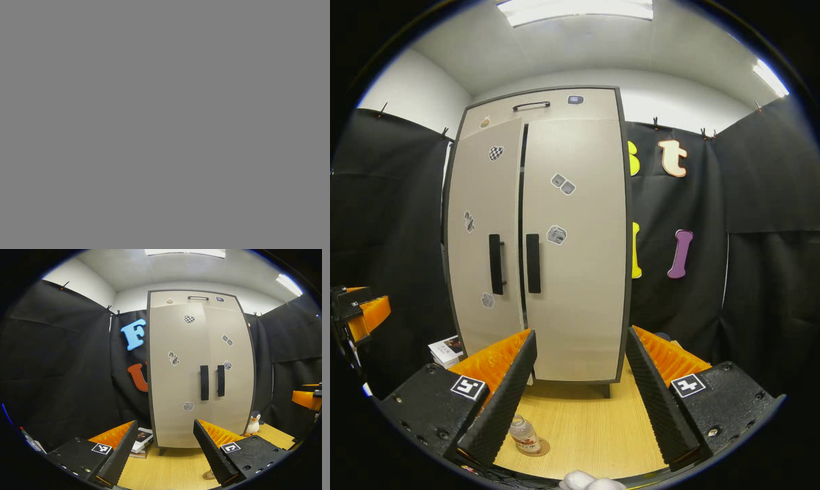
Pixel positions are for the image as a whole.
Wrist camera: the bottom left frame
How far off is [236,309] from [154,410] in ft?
2.27

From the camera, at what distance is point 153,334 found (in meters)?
0.46

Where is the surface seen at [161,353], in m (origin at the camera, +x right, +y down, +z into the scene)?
(0.002, -0.070, 0.446)

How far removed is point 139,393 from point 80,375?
624 millimetres

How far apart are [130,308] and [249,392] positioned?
1.69m

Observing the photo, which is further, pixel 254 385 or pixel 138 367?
pixel 138 367

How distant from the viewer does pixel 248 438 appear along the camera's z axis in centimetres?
5.7

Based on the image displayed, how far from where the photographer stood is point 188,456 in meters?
0.48

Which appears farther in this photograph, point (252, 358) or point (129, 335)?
point (129, 335)

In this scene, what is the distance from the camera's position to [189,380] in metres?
0.43

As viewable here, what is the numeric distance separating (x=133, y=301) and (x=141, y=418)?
177.5 centimetres

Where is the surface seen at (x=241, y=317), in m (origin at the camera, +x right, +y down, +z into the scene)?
(0.391, -0.297, 0.401)

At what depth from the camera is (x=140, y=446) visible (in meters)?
0.55

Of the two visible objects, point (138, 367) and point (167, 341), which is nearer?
point (167, 341)

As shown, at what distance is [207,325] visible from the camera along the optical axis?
1.388ft

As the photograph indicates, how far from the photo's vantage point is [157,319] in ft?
1.49

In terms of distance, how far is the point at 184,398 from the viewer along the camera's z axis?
0.43 meters
